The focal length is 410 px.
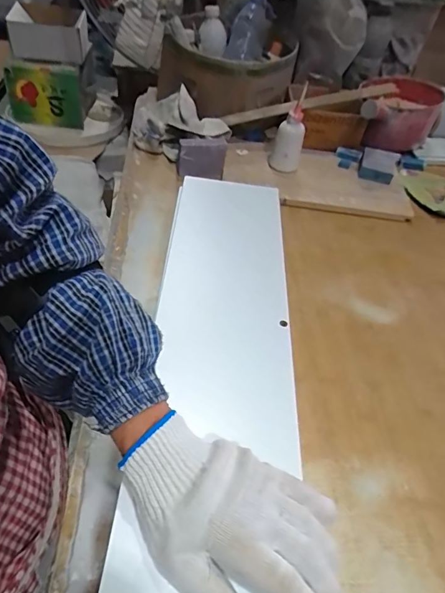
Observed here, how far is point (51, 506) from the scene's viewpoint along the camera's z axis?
32.6 centimetres

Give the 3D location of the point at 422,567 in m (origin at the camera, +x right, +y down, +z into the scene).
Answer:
(0.206, 0.279, 0.409)

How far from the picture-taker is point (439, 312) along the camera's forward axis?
0.681 m

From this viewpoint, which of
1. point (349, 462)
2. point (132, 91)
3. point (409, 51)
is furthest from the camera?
point (132, 91)

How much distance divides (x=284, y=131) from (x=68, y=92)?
2.820 feet

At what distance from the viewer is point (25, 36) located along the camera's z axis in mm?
1335

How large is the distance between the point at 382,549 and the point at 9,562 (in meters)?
0.361

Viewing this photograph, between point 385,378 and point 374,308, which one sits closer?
point 385,378

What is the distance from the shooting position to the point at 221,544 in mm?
243

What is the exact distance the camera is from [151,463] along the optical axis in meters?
0.266

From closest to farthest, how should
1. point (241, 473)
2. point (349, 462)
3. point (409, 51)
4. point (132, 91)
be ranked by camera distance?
1. point (241, 473)
2. point (349, 462)
3. point (409, 51)
4. point (132, 91)

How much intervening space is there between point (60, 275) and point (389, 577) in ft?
1.401

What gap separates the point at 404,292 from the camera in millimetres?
710

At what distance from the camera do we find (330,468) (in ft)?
1.555

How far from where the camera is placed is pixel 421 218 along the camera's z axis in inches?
34.06

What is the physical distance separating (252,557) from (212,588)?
3.2cm

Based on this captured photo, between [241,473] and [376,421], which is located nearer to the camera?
[241,473]

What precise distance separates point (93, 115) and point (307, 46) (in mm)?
880

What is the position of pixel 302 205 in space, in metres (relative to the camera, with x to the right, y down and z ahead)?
(0.164, -0.186, 0.865)

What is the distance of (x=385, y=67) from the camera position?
1157 mm

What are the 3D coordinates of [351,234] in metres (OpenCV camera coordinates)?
(0.249, -0.118, 0.813)

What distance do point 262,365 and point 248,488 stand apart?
1.162 ft

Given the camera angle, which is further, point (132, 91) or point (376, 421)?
point (132, 91)
